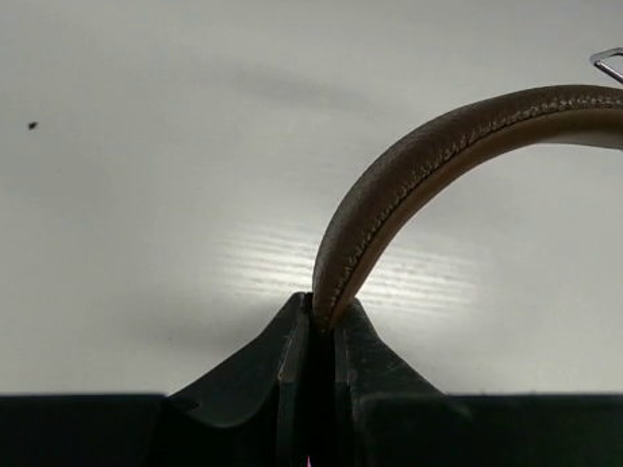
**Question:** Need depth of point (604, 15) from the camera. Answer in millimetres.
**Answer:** 400

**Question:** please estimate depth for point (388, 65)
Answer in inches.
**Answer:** 13.0

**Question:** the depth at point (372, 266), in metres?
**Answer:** 0.122

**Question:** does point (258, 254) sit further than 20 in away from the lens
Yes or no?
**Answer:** no

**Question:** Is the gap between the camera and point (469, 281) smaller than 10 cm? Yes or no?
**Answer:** no

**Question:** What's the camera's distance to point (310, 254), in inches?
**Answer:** 11.1

